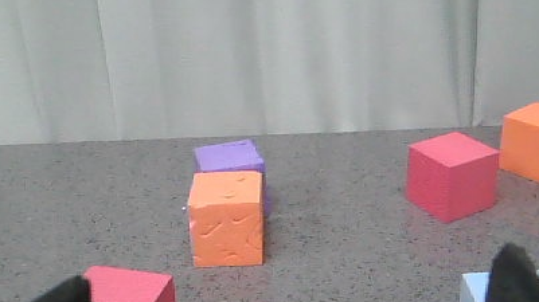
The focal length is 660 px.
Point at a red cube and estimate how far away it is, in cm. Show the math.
Location: (452, 171)
Edges: (407, 174), (497, 180)
Size in the image = sqrt((497 - 407)^2 + (180 - 174)^2) = 90 px
Real size ≈ 8.5 cm
Depth = focal length * real size / size in the image = 660 * 8.5 / 90 = 62.3 cm
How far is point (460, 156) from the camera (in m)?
0.615
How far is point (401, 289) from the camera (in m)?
0.533
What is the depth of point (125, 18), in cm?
76.7
